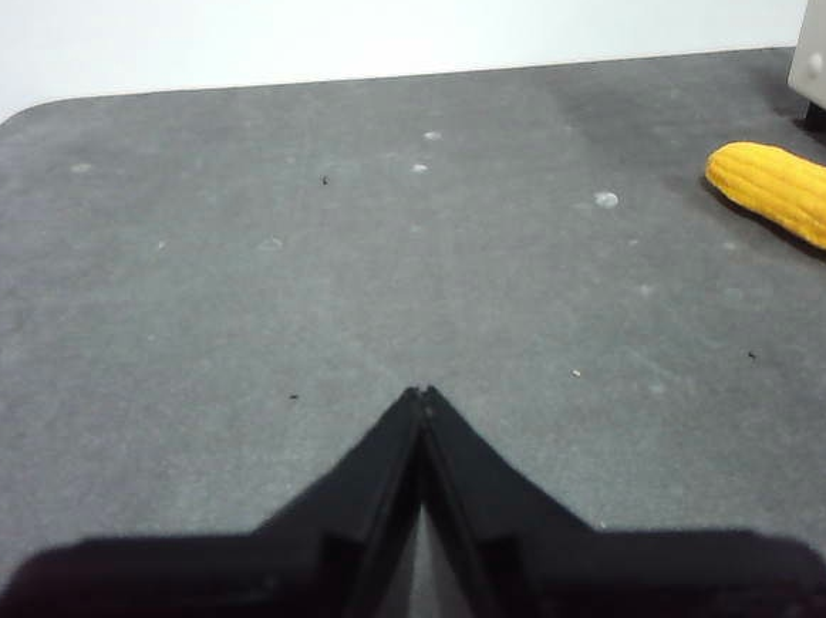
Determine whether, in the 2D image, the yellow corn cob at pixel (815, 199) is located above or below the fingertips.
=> Above.
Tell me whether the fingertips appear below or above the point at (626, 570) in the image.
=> Above.
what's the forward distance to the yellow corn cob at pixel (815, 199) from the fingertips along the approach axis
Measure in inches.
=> 10.0 inches.
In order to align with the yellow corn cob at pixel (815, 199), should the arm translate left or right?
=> Right.
